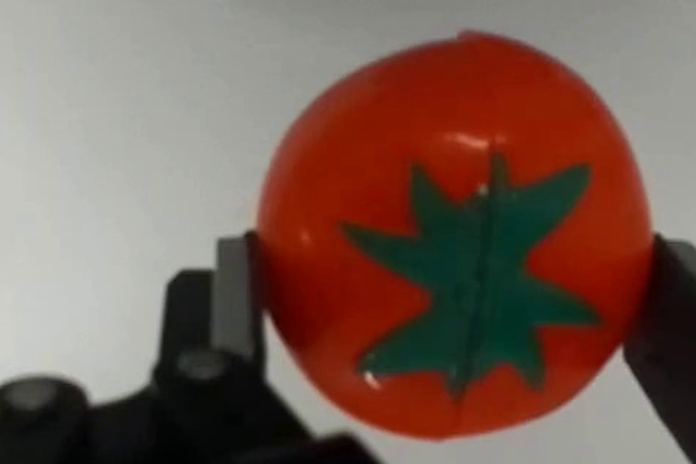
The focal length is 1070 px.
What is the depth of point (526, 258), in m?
0.142
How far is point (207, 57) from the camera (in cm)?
33.0
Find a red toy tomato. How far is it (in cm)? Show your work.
Position in the image: (466, 92)
Opposite edges: (398, 53), (508, 427)
Span in the image = sqrt((508 - 398)^2 + (427 - 53)^2) = 390 px
Physical span: about 5.6 cm
Depth = focal length * physical span / span in the image = 1070 * 5.6 / 390 = 15.4 cm
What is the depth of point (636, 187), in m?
0.152
